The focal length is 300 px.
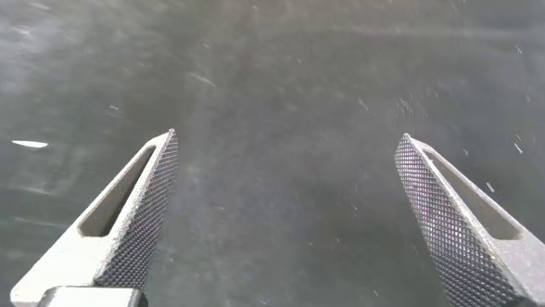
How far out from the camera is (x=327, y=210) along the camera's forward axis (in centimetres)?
23.3

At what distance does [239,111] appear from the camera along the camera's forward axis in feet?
0.89

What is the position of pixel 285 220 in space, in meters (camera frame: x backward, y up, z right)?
(-0.230, -0.051, 0.010)

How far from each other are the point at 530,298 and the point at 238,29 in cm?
31.2

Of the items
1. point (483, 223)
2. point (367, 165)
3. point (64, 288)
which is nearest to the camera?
point (64, 288)

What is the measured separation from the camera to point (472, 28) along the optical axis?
0.32m

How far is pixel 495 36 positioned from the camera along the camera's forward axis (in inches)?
12.32

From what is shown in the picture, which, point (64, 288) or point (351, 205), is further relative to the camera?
point (351, 205)

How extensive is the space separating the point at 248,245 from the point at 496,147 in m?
0.22

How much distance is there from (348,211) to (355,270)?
4.3 cm

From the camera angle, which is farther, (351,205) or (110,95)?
(110,95)

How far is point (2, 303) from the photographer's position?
201mm

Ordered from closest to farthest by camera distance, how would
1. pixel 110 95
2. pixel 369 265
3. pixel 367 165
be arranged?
pixel 369 265
pixel 367 165
pixel 110 95

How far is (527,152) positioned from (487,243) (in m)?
0.24

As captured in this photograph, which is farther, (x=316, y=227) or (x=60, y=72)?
(x=60, y=72)

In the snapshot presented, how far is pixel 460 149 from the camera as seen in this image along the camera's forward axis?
0.842 ft

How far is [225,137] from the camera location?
0.26 meters

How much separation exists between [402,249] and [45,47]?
0.39 metres

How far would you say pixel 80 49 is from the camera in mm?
304

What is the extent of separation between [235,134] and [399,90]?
0.518 feet

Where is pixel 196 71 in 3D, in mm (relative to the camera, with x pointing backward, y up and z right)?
(-292, 79, -74)

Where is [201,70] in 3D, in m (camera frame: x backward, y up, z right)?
(-0.292, 0.080, -0.069)

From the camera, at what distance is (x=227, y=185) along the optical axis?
241 mm
